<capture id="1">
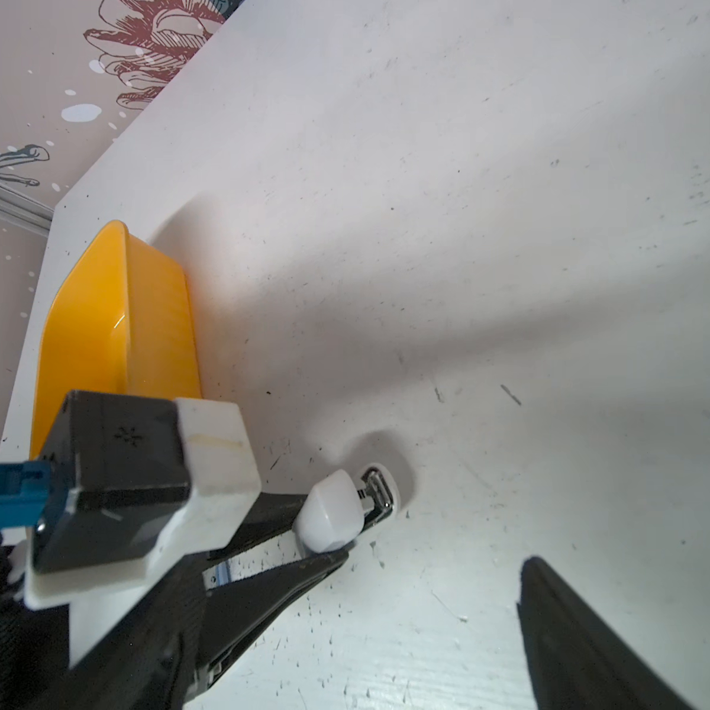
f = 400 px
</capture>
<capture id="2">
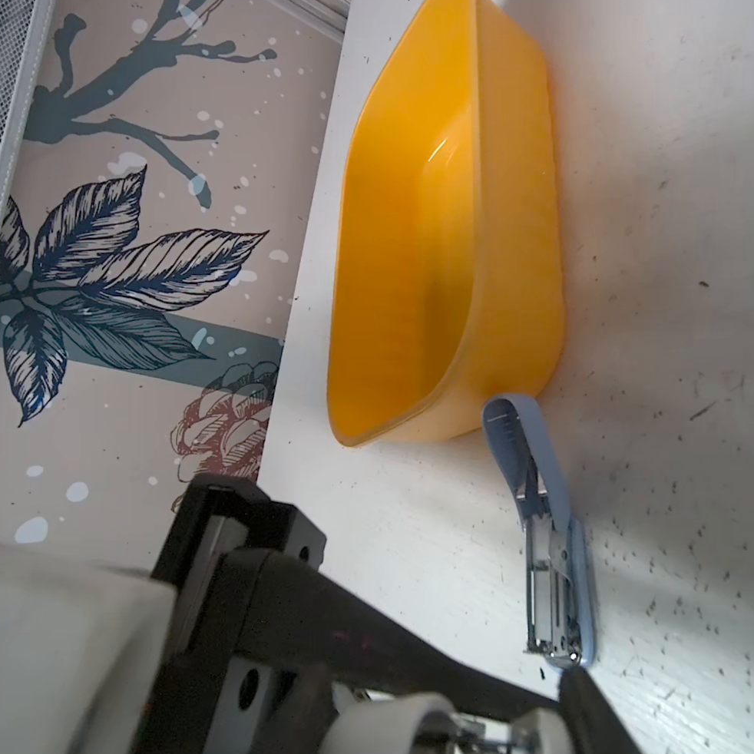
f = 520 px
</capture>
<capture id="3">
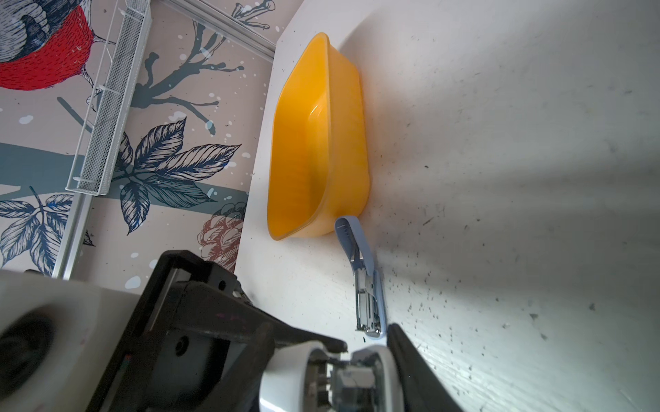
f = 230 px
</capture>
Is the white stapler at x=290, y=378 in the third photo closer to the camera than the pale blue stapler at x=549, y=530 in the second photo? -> yes
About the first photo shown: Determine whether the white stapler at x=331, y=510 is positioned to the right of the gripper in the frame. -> no
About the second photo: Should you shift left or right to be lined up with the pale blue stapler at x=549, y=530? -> right
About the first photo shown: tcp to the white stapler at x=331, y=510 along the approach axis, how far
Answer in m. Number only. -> 0.066
